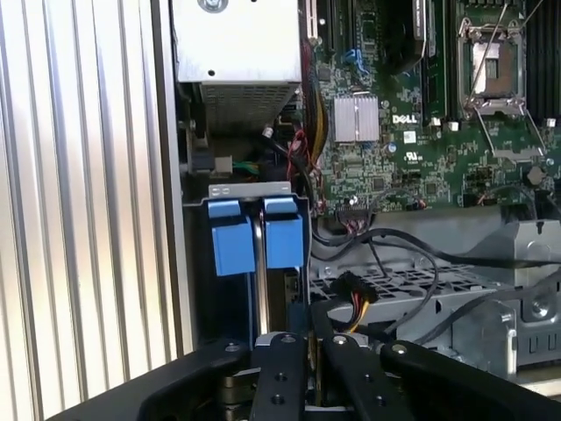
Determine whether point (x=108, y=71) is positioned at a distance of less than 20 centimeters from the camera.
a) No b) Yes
a)
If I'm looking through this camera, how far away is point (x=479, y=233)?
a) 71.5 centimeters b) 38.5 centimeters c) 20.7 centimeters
b)
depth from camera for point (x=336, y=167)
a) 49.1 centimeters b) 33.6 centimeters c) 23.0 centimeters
b)
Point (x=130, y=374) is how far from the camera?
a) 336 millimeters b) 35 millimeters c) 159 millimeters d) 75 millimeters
a)
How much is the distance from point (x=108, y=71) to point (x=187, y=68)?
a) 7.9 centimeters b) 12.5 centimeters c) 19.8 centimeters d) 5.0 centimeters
c)
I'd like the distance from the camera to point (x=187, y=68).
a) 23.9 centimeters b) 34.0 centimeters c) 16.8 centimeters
c)
